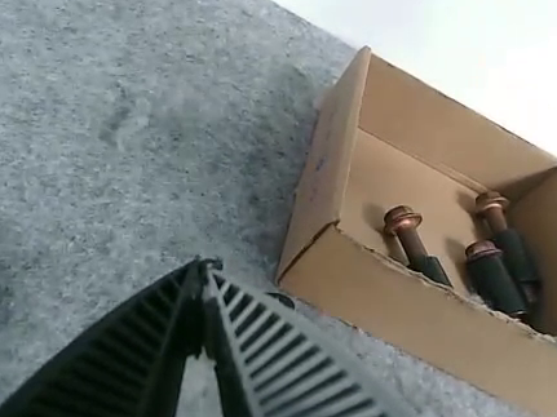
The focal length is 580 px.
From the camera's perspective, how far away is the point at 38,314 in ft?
0.664

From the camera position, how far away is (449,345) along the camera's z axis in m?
0.263

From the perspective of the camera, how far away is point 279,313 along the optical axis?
0.112 meters

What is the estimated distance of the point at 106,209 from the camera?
0.245 m

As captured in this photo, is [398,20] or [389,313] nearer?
[389,313]

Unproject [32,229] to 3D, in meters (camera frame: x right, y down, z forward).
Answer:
(-0.096, 0.008, 0.223)

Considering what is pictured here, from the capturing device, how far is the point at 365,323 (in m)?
0.266

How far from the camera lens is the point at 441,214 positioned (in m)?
0.354

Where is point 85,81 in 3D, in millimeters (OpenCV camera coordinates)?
(-98, -65, 290)

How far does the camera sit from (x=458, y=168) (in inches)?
14.94

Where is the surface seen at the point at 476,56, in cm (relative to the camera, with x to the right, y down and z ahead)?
(14.5, -11.2, 43.8)

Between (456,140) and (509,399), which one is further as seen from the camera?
(456,140)

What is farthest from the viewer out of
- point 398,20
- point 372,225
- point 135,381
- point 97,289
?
point 398,20

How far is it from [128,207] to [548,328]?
221mm

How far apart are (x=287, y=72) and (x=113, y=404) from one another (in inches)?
12.60

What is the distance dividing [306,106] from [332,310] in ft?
0.499

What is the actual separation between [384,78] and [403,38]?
10.8 centimetres

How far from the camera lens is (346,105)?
300 millimetres

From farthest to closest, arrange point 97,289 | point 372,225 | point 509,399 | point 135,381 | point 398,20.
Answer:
point 398,20 → point 372,225 → point 509,399 → point 97,289 → point 135,381

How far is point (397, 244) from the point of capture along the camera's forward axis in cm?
31.8

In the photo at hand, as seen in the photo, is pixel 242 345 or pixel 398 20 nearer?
pixel 242 345

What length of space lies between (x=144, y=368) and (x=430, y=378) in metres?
0.201

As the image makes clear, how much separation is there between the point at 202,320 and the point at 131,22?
0.267 metres
